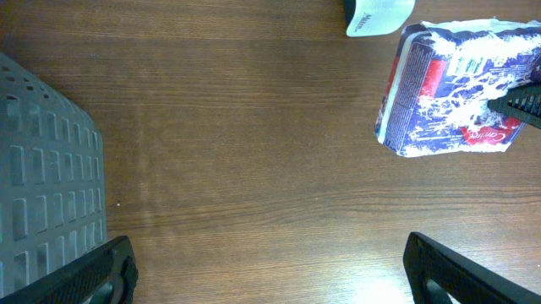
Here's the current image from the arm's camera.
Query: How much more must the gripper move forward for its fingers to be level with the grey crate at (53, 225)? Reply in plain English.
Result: The gripper's remaining advance to be level with the grey crate at (53, 225) is 10.8 cm.
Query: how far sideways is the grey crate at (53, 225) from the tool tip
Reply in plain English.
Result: The lateral move that lines the hand up with the grey crate at (53, 225) is 18.4 cm left.
